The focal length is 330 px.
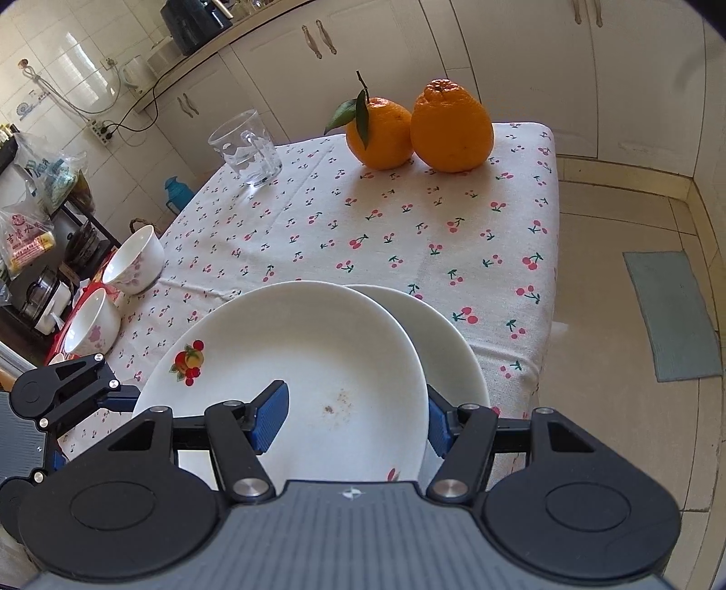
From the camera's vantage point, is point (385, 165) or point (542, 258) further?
point (385, 165)

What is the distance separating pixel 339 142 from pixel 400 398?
0.406 m

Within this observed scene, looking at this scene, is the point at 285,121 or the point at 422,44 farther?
the point at 285,121

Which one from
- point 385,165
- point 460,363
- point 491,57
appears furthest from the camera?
point 491,57

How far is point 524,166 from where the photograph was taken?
272mm

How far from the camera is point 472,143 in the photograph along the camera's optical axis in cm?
26.2

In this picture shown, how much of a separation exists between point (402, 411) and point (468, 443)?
0.192ft

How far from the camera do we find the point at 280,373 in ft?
0.592

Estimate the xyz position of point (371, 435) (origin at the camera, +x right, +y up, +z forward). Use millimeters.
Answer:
(9, -55, 143)

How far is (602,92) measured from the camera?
603 mm

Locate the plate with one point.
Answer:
[291,363]

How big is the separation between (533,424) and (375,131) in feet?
0.998

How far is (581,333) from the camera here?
670mm

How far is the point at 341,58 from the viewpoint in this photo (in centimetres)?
90.1

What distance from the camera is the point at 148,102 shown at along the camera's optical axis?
129.9cm

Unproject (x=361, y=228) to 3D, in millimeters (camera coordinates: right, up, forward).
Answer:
(9, 76, 308)

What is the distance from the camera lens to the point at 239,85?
113.1 centimetres

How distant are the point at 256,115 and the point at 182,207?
147.9 cm
